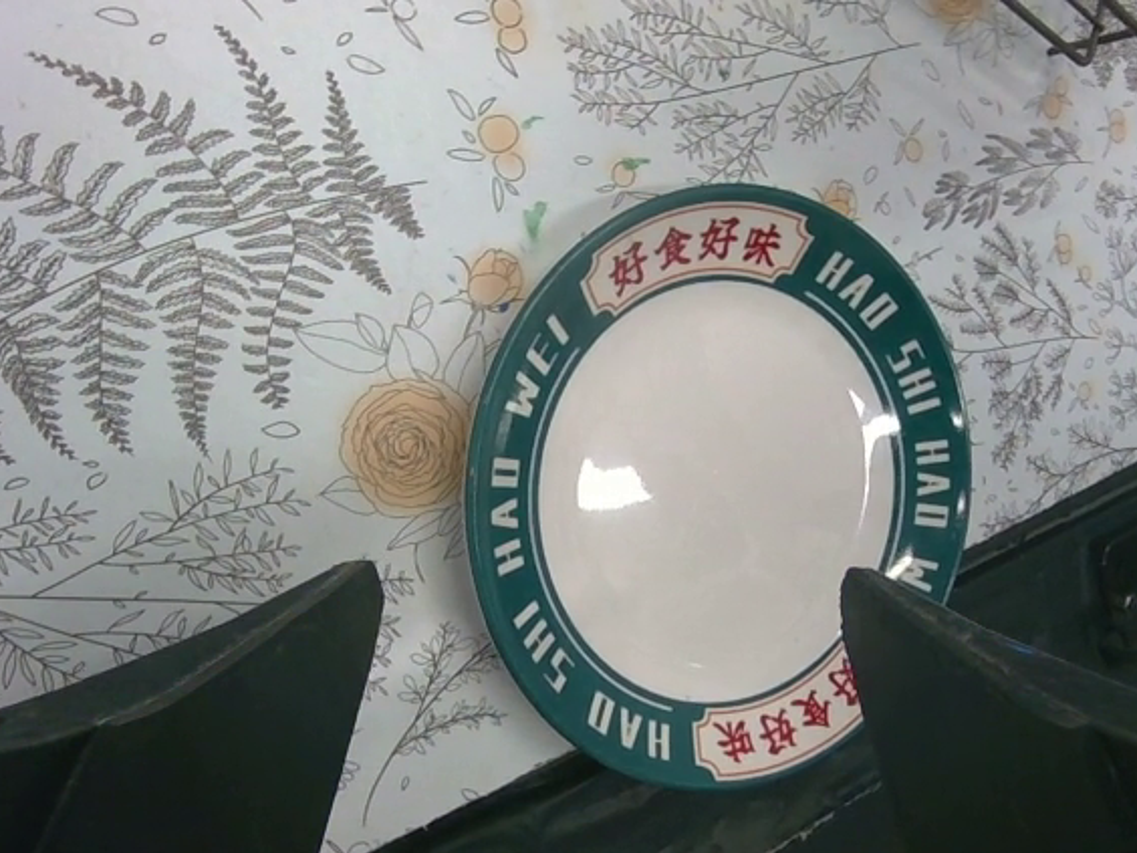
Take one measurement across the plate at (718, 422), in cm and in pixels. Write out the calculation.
True size ≈ 19.6 cm
Edges: (549, 719), (877, 245)
Size in the image = √((877 - 549)² + (719 - 245)²) = 576 px
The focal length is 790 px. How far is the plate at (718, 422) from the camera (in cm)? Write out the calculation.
Depth = focal length × true size / size in the image = 790 × 19.6 / 576 = 26.9 cm
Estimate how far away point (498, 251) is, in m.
0.243
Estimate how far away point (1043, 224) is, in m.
0.351
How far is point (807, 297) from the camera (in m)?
0.282
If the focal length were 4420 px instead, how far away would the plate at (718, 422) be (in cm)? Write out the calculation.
Depth = focal length × true size / size in the image = 4420 × 19.6 / 576 = 150.4 cm
